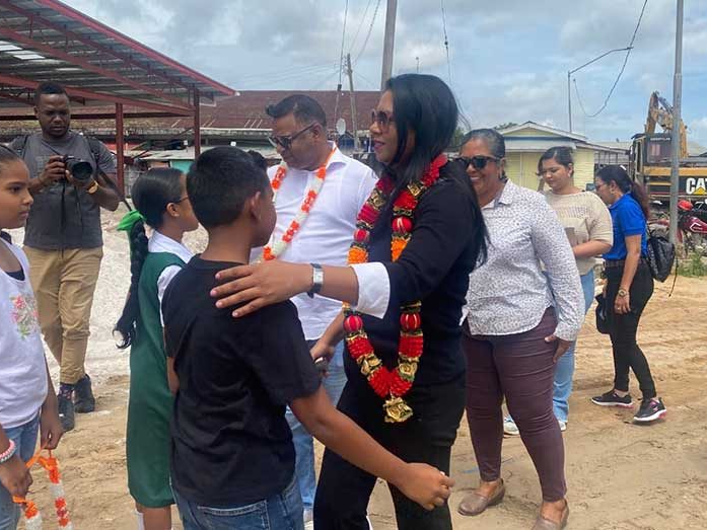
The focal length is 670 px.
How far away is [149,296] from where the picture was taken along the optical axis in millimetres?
2563

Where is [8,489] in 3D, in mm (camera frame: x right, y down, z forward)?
(-1090, 712, 2123)

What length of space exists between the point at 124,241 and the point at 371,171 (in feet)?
28.1

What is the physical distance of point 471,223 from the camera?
2.06m

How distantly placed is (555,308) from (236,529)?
7.04 ft

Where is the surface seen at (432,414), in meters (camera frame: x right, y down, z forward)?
(0.26, 0.49, 2.20)

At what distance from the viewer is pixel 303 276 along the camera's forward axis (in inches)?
67.6

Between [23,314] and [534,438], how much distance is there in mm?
2349

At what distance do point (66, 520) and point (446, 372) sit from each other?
59.3 inches

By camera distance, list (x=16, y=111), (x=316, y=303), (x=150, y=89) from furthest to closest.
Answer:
(x=16, y=111), (x=150, y=89), (x=316, y=303)

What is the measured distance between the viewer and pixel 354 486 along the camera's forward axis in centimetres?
229

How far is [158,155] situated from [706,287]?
2013 centimetres

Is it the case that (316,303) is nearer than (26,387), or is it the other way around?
(26,387)

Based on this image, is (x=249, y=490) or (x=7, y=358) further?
(x=7, y=358)

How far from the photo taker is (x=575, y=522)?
348 centimetres

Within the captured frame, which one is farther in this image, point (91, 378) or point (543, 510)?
point (91, 378)

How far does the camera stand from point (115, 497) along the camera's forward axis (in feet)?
12.3

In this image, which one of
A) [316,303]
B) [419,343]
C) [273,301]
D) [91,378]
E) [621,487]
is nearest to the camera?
[273,301]

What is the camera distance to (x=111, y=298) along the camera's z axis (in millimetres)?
8156

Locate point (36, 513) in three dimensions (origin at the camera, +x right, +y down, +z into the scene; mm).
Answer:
(-1058, 828, 2238)

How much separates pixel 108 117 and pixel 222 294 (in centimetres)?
1868

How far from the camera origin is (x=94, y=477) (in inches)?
157

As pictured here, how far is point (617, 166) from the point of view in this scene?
512 centimetres
